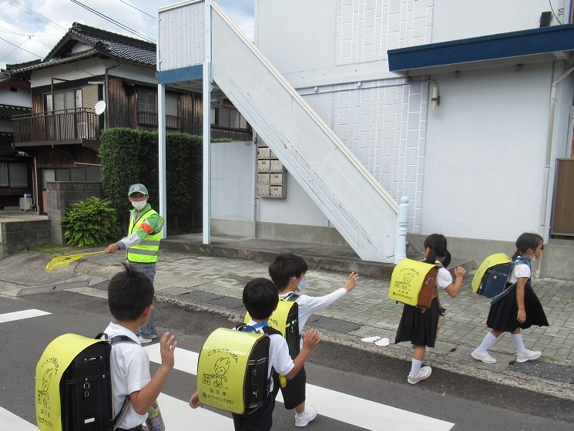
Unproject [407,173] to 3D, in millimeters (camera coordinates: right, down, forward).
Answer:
(2525, -874, 9539)

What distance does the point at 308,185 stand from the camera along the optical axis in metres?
9.24

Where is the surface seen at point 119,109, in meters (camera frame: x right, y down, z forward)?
(-6.40, -4.07, 17.38)

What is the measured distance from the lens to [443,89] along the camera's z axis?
905cm

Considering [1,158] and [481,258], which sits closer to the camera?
[481,258]

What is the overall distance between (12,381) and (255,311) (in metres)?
3.09

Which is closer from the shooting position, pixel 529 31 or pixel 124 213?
pixel 529 31

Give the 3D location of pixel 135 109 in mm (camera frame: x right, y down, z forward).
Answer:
(-5908, -4129, 17766)

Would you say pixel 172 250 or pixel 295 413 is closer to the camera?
pixel 295 413

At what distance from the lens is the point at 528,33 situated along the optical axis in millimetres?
7293

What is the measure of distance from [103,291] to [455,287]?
246 inches

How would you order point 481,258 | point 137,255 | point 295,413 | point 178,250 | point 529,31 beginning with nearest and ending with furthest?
point 295,413, point 137,255, point 529,31, point 481,258, point 178,250

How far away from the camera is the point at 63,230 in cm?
1171

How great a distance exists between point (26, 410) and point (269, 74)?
7657 mm

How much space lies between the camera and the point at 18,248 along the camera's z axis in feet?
37.1

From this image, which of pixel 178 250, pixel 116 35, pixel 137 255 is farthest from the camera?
pixel 116 35

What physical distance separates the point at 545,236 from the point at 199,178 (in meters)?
9.79

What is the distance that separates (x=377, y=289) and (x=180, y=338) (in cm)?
345

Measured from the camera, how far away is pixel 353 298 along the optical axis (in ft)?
23.0

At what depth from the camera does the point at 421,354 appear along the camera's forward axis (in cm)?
417

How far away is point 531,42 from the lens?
733 centimetres

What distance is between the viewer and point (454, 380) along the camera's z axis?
14.2 feet

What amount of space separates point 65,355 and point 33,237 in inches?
433
